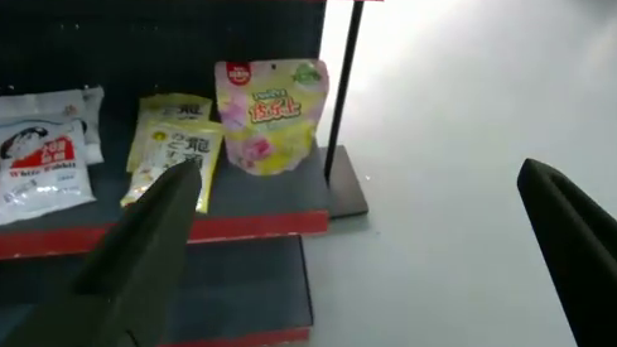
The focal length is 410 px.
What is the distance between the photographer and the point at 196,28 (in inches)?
30.05

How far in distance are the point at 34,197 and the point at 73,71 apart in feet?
0.849

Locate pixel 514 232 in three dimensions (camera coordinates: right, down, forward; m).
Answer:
(0.693, 0.200, 1.355)

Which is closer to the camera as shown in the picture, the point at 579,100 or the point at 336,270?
the point at 336,270

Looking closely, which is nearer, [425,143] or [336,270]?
[336,270]

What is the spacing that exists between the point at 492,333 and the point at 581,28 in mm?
2037

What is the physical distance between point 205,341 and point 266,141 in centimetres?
53.1

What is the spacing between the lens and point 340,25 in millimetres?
1961

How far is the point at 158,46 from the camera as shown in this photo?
77.5 centimetres

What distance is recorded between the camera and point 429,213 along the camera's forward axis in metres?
1.346

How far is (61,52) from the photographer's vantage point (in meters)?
0.752

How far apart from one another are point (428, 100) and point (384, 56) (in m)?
0.295

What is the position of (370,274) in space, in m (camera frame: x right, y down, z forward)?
(0.181, 0.292, 1.177)

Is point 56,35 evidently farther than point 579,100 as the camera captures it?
No

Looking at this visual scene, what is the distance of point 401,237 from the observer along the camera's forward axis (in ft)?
4.172

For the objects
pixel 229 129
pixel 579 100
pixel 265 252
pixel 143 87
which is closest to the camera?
pixel 229 129

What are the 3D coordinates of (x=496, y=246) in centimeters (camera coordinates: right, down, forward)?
(61.0, 23.8, 130.6)

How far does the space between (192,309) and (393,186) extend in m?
0.751

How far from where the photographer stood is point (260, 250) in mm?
1092

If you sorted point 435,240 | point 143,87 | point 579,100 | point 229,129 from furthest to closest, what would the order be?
point 579,100 → point 435,240 → point 143,87 → point 229,129

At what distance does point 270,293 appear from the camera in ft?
3.363

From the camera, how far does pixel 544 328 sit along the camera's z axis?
3.759ft

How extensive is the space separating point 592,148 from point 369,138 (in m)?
0.993
